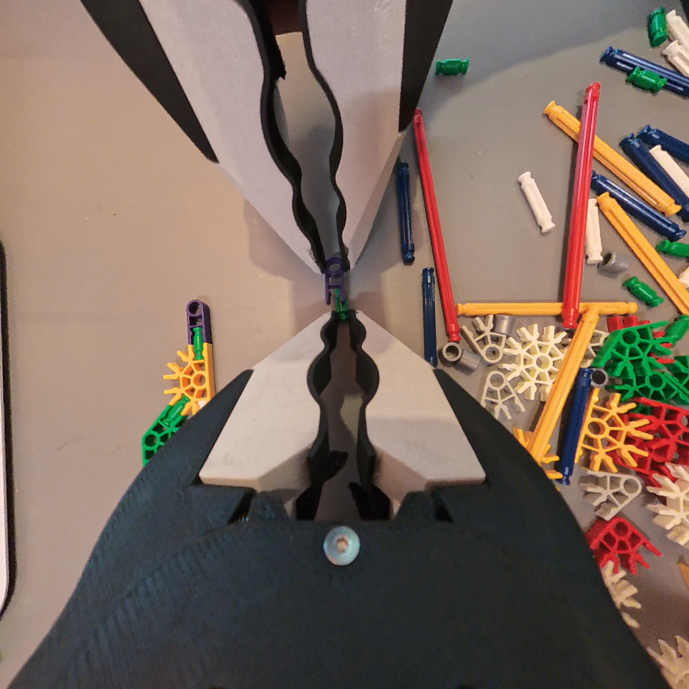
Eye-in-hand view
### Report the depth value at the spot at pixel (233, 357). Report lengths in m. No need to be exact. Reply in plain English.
The distance from the camera to the spot at pixel (233, 357) comes out to 0.15m.

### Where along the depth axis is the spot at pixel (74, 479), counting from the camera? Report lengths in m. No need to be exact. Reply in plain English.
In this image, the depth of the spot at pixel (74, 479) is roughly 0.15m.

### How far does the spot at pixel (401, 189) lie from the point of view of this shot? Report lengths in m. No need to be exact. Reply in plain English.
The camera sees the spot at pixel (401, 189) at a depth of 0.16m.

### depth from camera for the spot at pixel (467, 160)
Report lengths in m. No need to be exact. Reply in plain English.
Relative to the camera, the spot at pixel (467, 160) sits at a depth of 0.16m.

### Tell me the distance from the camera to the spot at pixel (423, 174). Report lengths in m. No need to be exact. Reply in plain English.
In camera coordinates, the spot at pixel (423, 174) has a depth of 0.16m.

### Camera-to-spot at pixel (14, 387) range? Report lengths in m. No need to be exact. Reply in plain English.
Along the camera's viewing axis, the spot at pixel (14, 387) is 0.16m out.

